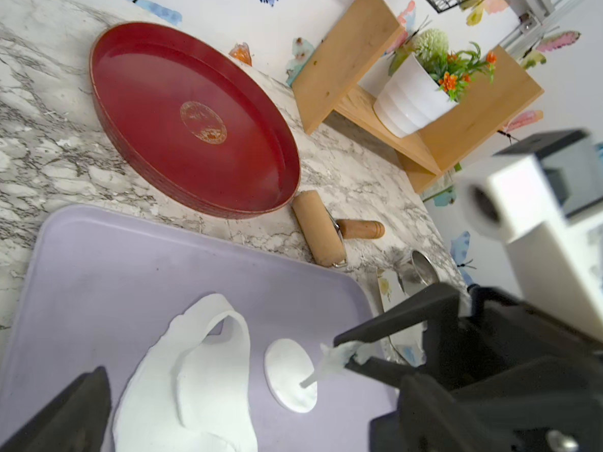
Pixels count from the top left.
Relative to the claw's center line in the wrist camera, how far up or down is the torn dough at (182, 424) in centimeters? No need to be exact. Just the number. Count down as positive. 16
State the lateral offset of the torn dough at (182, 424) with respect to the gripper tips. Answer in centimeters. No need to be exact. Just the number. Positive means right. -5
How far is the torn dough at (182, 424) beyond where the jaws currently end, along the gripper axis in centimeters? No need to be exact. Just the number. 9
